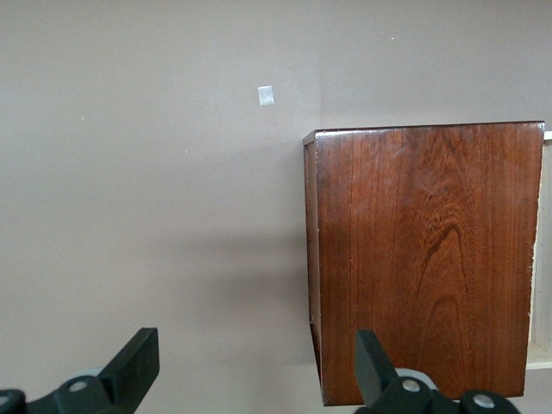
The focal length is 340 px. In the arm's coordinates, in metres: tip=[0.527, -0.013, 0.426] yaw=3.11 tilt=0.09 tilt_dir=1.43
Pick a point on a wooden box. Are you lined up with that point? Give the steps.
Wooden box: pixel (423, 260)
Where the gripper would land: (275, 201)
Error right in the image ~ 0.176 m
Error up in the image ~ -0.039 m
Image right, in the arm's axes = (cos(yaw), sin(yaw)) = (cos(3.11), sin(3.11)) = (-1.000, 0.032)
Image up, in the arm's axes = (-sin(yaw), cos(yaw)) = (-0.032, -1.000)
Move = error right * image right + error up * image up = 0.176 * (-1.000, 0.032) + (-0.039) * (-0.032, -1.000) = (-0.175, 0.045) m
Target = tip + move = (0.527, -0.013) + (-0.175, 0.045) = (0.352, 0.032) m
Length of the move = sqrt((-0.175)**2 + 0.045**2) = 0.181 m
Lined up (within 0.02 m)? 0.181 >= 0.02, so no
